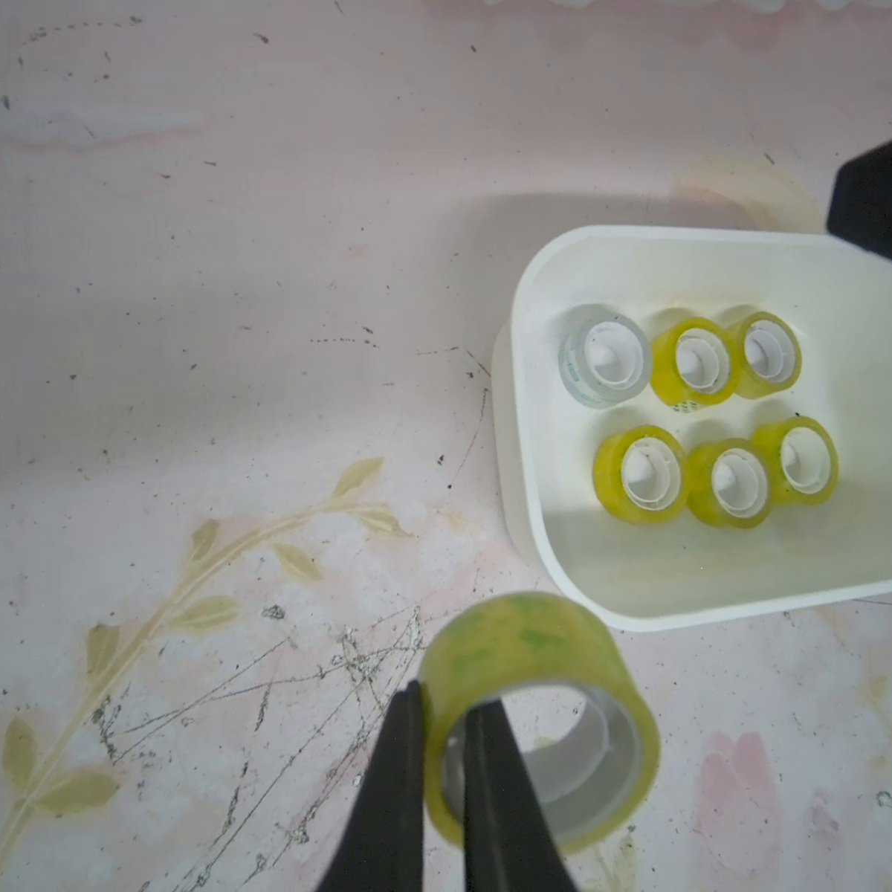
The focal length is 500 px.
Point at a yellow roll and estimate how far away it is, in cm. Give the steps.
Location: (641, 456)
Opposite edges: (592, 473), (681, 475)
Span in the image = √((681 - 592)² + (475 - 473)²) = 89 px
Physical span ≈ 4.9 cm
Depth = focal length × physical span / span in the image = 500 × 4.9 / 89 = 27.5 cm
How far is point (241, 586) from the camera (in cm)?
23.0
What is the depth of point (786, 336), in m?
0.301
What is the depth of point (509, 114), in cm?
29.9
